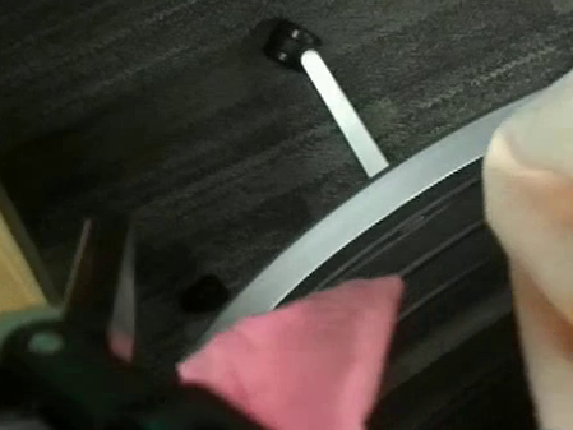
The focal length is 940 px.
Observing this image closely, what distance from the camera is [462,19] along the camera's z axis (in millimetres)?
1283

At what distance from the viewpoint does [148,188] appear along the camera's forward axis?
4.337ft

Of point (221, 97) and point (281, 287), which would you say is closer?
point (281, 287)

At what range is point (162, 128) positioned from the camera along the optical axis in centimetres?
129.8

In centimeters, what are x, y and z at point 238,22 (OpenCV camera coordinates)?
(-6.7, -26.4, 126.1)

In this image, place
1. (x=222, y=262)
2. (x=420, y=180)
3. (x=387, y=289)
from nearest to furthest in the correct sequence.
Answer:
(x=387, y=289) → (x=420, y=180) → (x=222, y=262)

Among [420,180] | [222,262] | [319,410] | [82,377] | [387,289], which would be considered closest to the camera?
[82,377]

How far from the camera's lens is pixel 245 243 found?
53.42 inches

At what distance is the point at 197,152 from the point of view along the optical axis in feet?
4.303

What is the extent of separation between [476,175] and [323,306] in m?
0.503

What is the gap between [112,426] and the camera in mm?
94

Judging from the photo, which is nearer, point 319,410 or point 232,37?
point 319,410

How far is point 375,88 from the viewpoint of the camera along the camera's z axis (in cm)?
130.3

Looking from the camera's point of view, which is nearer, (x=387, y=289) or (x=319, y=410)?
(x=319, y=410)

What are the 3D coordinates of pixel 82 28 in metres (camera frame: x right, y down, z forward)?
(-0.280, -0.255, 1.248)

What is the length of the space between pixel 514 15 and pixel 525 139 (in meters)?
0.982

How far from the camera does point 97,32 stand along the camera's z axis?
125.1 centimetres

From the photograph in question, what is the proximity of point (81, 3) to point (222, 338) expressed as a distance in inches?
39.65

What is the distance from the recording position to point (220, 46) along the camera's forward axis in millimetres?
1270

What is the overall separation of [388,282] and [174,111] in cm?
99.8

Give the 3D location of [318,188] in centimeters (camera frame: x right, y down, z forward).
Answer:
(4.4, -3.9, 133.9)

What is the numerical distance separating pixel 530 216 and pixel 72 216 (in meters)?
1.064

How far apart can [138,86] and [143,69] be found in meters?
0.024
